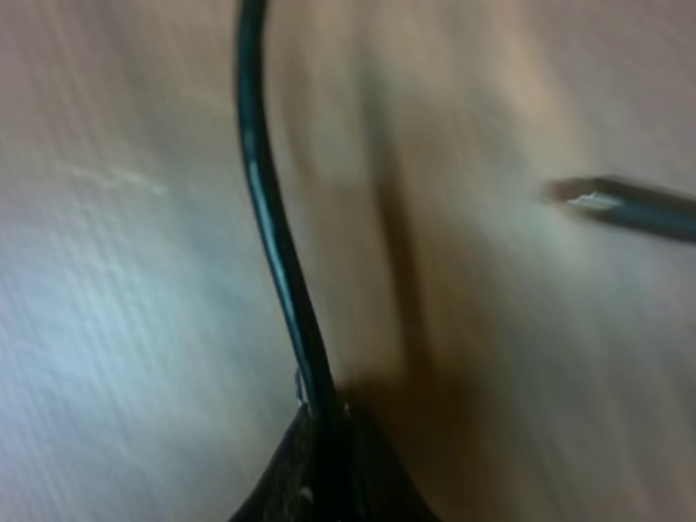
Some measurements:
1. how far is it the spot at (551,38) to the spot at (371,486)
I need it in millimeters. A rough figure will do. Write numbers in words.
eighty-six millimetres
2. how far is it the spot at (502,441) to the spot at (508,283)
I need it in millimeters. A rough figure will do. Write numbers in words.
thirty-three millimetres
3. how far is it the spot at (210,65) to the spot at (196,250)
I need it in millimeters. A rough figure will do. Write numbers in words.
thirty-eight millimetres
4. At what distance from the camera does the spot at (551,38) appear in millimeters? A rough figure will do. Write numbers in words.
ninety millimetres
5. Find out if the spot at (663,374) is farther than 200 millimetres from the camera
nope
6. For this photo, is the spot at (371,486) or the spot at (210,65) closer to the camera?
the spot at (371,486)
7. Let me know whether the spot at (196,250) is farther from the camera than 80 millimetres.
yep
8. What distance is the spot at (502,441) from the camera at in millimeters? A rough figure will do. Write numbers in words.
ninety-six millimetres
